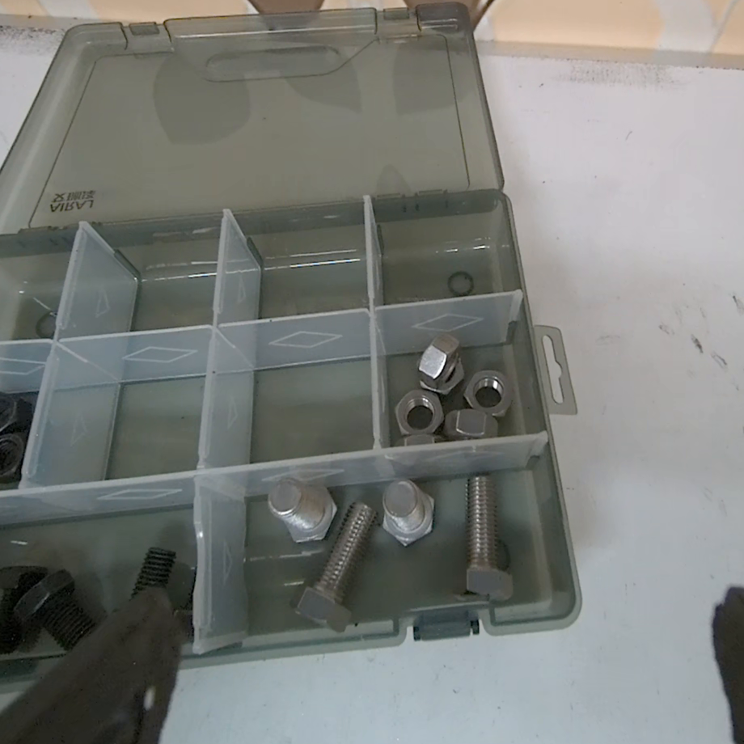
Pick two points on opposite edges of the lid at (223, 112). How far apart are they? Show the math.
Real span ~ 32.7 cm
Endpoints: (19, 131), (483, 88)
Span in the image = sqrt((483 - 19)**2 + (131 - 88)**2) = 466 px
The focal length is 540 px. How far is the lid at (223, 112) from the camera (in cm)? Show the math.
Depth = focal length * real span / span in the image = 540 * 32.7 / 466 = 37.9 cm
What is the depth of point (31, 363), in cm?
26.3
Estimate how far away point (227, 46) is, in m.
0.419
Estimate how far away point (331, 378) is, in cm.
30.0
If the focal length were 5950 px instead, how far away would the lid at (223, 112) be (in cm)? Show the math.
Depth = focal length * real span / span in the image = 5950 * 32.7 / 466 = 417.5 cm
